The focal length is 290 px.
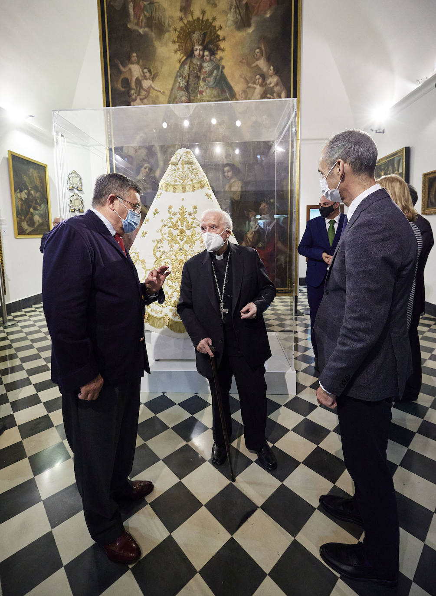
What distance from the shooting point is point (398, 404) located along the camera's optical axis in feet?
9.81

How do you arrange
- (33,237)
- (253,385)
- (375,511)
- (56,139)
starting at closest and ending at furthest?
(375,511), (253,385), (56,139), (33,237)

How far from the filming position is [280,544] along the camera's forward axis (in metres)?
1.61

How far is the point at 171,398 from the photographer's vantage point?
318 cm

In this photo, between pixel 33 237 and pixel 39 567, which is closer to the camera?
pixel 39 567

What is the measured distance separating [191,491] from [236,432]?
691 mm

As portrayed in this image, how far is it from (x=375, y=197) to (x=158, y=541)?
6.82 feet

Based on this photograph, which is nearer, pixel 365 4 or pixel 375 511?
pixel 375 511

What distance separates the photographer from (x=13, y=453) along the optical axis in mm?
2398

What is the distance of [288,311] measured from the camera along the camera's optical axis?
147 inches

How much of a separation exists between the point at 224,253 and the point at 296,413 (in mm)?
1793

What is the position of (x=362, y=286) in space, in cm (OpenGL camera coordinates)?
(54, 5, -110)

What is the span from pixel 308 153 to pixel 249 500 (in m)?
9.09

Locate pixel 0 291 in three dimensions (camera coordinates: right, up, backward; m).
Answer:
(-4.30, 0.12, -5.75)

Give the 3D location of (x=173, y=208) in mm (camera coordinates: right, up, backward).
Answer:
(-459, 925, -3016)

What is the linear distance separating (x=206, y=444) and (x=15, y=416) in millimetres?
1973

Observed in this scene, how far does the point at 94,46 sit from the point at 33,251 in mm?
4928

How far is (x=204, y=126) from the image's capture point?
3363 mm

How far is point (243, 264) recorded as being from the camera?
2.06 m

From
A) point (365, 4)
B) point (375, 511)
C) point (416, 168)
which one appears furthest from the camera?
point (416, 168)

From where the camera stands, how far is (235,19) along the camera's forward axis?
569 cm

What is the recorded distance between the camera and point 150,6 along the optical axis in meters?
5.73

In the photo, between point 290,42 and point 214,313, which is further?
point 290,42
